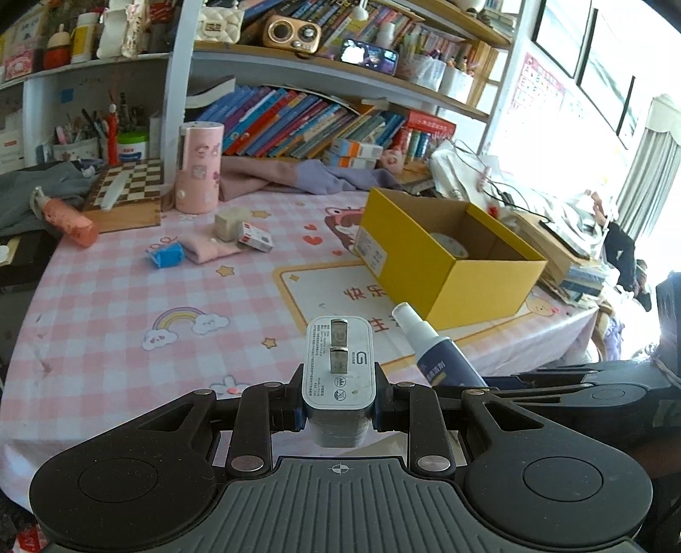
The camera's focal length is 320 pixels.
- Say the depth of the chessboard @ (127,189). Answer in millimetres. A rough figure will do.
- 451 mm
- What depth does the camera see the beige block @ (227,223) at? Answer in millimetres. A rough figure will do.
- 435 mm
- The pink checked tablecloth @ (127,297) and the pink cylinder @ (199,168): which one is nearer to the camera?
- The pink checked tablecloth
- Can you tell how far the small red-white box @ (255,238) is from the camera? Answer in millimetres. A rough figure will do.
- 446 mm
